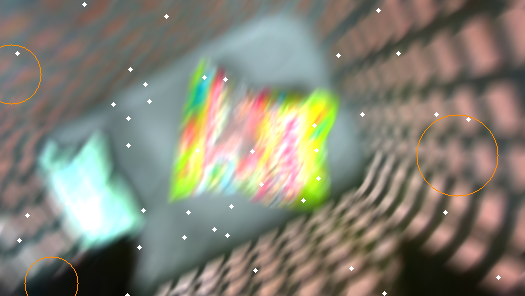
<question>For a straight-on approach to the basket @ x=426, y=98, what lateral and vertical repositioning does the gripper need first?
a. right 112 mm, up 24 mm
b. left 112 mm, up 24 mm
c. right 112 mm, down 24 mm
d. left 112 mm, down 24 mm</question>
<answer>a</answer>
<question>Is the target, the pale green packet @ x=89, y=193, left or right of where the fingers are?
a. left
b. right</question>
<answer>a</answer>
